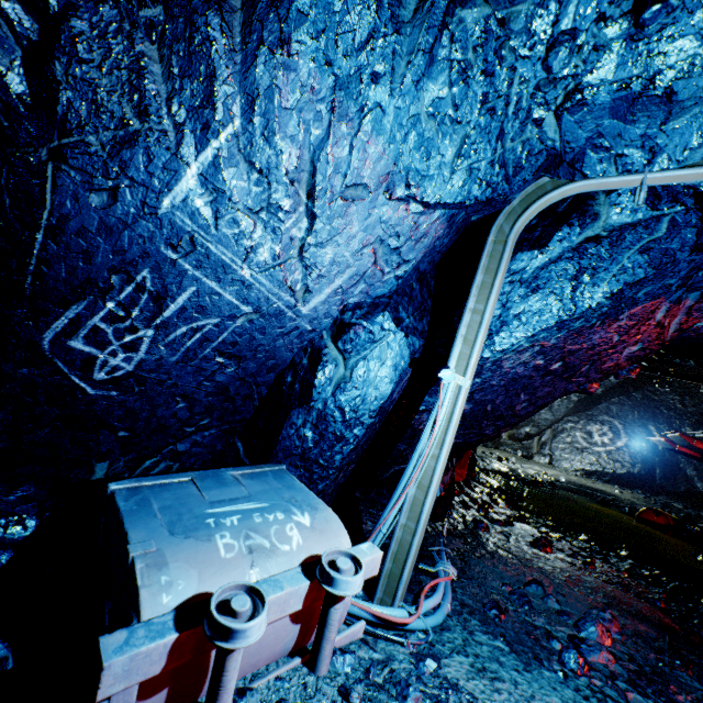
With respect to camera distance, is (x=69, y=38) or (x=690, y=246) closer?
(x=69, y=38)

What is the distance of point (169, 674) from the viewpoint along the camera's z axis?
63.4 inches

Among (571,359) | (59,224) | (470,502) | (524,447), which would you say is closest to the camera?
(59,224)

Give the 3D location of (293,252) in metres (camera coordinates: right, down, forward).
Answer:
(-0.41, -0.71, 2.51)

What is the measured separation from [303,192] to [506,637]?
12.3 ft

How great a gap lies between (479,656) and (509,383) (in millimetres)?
2240

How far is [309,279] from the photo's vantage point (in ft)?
8.80

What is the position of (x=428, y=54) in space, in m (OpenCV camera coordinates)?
(0.44, -1.68, 1.99)

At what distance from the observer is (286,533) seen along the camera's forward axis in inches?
89.3

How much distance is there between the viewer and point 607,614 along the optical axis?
11.3ft

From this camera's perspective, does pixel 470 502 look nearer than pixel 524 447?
Yes

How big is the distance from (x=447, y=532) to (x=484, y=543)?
20.3 inches

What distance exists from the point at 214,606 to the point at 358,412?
1.80 metres

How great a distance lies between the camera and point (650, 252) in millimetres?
2654

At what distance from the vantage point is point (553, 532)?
6621 millimetres

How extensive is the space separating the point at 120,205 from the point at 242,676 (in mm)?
2640

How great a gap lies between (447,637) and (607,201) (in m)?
3.57

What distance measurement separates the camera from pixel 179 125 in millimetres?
1787

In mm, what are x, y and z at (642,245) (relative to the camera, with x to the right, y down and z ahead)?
(2208, -806, 2672)

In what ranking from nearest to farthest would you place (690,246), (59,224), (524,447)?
1. (59,224)
2. (690,246)
3. (524,447)

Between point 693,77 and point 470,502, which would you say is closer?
point 693,77

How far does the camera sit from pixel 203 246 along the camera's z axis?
7.23 ft

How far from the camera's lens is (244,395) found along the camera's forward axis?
10.3 feet
